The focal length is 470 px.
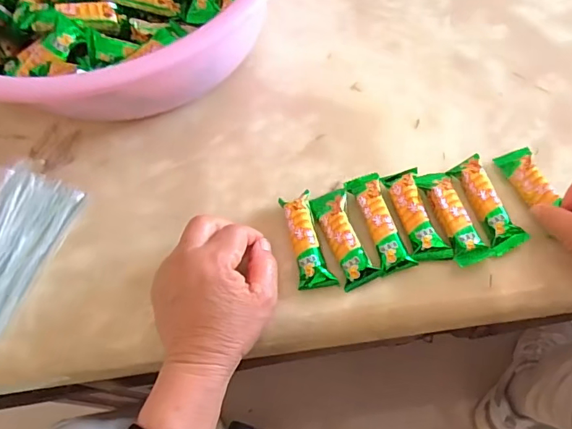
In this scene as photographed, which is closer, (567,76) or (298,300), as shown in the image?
(298,300)

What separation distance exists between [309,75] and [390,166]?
5.42 inches

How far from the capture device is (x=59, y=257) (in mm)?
432

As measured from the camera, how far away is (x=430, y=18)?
1.619 feet

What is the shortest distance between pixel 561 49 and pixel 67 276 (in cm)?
50.7

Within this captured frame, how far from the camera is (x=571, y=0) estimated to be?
1.546 feet

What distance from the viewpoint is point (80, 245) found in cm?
43.6

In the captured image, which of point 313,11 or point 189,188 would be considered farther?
point 313,11

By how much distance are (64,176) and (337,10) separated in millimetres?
321

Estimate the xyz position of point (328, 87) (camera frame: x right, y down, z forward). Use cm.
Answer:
(4.6, -12.8, 47.6)

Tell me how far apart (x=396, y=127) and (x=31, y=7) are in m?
0.331

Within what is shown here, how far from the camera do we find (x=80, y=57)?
465 mm

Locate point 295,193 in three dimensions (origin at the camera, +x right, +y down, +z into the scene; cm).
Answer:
(1.1, -1.8, 42.0)

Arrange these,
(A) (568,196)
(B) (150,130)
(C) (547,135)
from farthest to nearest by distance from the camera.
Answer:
(B) (150,130) → (C) (547,135) → (A) (568,196)

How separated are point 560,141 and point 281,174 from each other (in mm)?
261

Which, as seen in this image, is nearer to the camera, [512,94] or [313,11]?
[512,94]

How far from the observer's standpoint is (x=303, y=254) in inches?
14.83

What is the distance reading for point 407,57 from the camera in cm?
47.3

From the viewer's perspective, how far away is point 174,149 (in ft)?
1.529

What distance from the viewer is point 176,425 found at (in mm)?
311

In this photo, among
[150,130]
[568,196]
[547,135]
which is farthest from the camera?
[150,130]

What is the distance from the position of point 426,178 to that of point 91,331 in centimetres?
29.9

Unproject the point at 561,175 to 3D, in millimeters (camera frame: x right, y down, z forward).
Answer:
(245, -35, 377)
